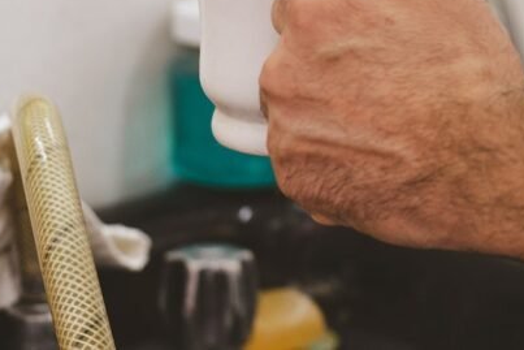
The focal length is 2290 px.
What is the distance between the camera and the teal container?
1.20 meters
